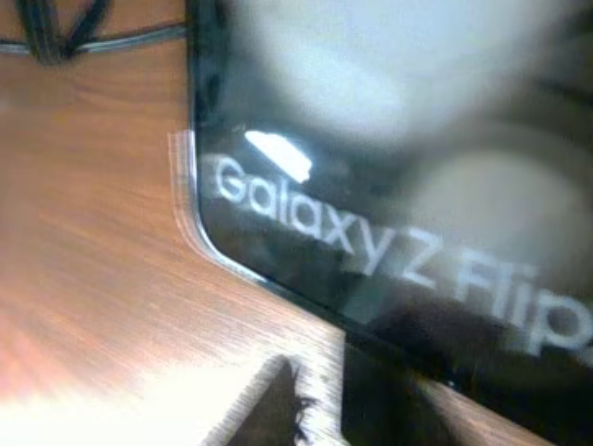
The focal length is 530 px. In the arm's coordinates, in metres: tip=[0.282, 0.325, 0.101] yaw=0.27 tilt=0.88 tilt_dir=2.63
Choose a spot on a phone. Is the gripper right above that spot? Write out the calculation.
Phone: at (523, 82)
Going straight down, the gripper lands at: (566, 329)
Offset right in the image ≈ 0.047 m (measured parallel to the ground, though from here the point appears left of the landing spot)
Offset up in the image ≈ 0.037 m
Image right, in the arm's axes = (cos(yaw), sin(yaw)) = (cos(0.27), sin(0.27)) = (0.964, 0.267)
Image up, in the arm's axes = (-sin(yaw), cos(yaw)) = (-0.267, 0.964)
Move = offset right · image right + offset up · image up = 0.047 · (0.964, 0.267) + 0.037 · (-0.267, 0.964) = (0.035, 0.048) m
Goal = tip + move = (0.282, 0.325) + (0.035, 0.048) = (0.317, 0.373) m
Length of the move = √(0.035² + 0.048²) = 0.059 m
Lined up (within 0.02 m)? 0.059 ≥ 0.02, so no
